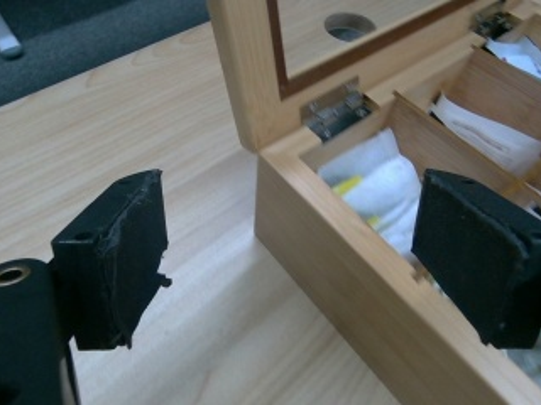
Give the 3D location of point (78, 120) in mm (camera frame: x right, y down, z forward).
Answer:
(-138, -59, 261)

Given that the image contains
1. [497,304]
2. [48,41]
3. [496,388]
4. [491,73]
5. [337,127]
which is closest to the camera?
[497,304]

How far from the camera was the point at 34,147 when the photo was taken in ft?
0.806

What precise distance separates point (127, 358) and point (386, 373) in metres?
0.124

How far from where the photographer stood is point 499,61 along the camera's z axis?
0.202m

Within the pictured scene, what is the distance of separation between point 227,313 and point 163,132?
13.8 centimetres

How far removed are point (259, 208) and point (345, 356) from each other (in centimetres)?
8.7

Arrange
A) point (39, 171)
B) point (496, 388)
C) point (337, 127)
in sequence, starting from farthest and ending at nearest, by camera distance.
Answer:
point (39, 171) → point (337, 127) → point (496, 388)

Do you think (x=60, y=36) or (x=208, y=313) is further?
(x=60, y=36)

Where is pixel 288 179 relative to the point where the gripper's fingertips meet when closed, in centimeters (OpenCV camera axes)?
(0.4, -0.5, 4.3)

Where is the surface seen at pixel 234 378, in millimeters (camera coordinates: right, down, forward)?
(-18, 85, 176)

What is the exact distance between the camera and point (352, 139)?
7.18 inches

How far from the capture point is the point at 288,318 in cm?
19.3

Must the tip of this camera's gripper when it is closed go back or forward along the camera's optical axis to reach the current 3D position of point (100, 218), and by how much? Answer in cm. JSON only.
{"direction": "back", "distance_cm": 3.6}

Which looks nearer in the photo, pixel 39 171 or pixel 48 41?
pixel 39 171

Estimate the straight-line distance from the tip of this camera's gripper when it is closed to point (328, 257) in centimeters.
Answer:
5.9

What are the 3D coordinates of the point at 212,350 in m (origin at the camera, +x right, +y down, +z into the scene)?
(-0.029, 0.074, 0.182)

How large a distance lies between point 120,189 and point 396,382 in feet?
0.488

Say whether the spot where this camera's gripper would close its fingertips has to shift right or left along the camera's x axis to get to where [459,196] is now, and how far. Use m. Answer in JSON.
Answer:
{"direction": "right", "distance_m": 0.035}

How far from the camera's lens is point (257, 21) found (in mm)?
130

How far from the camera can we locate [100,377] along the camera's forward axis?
0.172m

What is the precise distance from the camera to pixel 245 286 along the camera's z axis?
0.661ft

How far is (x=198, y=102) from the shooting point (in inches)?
10.99

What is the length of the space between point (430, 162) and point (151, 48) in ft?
0.821

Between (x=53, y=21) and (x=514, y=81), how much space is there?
5.582 ft

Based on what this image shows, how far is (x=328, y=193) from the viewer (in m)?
0.148

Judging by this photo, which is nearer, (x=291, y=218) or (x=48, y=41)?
(x=291, y=218)
